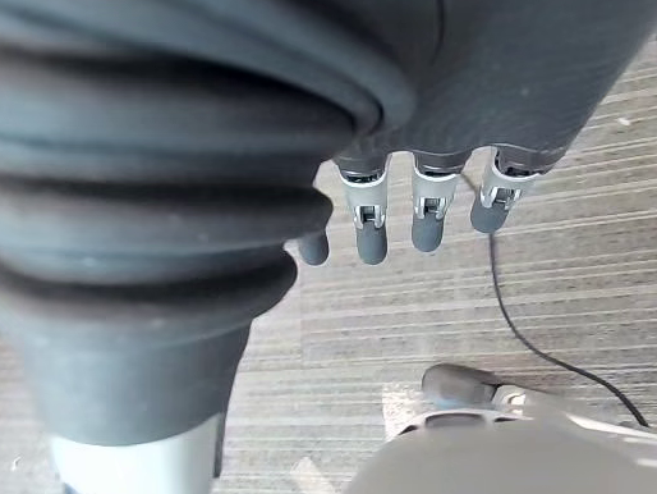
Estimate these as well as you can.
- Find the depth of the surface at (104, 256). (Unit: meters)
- 0.053 meters
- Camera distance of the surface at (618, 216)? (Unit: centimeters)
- 57.1 centimeters
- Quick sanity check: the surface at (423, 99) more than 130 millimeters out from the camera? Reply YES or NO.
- NO
